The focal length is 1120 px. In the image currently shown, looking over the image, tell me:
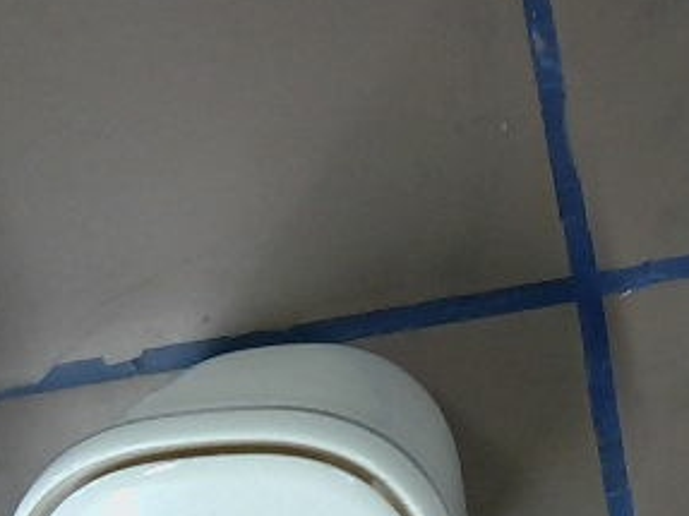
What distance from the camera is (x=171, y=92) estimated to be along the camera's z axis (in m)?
0.429

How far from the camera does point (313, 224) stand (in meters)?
0.429

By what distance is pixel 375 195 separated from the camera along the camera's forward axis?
0.425 m

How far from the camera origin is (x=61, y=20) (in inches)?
16.99

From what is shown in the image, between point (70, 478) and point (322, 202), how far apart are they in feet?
0.520

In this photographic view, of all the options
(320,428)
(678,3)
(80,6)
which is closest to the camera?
(320,428)

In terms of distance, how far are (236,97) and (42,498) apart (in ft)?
0.579

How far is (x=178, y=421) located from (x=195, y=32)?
17.4 cm

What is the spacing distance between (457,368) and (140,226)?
13.3 cm

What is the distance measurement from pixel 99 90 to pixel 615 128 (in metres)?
0.192

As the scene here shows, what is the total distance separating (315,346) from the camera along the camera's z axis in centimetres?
41.7

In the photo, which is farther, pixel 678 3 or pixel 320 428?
pixel 678 3

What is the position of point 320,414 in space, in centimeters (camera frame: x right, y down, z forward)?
(-0.7, 4.3, 30.8)

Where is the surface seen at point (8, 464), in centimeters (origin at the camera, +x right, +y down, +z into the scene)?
(-13.4, 8.3, 45.7)

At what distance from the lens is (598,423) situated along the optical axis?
42.5 cm

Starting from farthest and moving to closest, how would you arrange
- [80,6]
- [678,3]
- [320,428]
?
[80,6]
[678,3]
[320,428]

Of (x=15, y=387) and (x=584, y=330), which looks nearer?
(x=584, y=330)

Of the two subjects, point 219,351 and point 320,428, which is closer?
point 320,428

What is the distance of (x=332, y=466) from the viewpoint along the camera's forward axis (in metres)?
0.299

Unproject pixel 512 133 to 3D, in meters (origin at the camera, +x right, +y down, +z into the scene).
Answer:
(0.062, -0.046, 0.415)

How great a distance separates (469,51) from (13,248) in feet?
0.622

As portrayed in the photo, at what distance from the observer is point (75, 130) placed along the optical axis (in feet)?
1.431

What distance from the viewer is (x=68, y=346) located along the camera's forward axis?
0.447 m
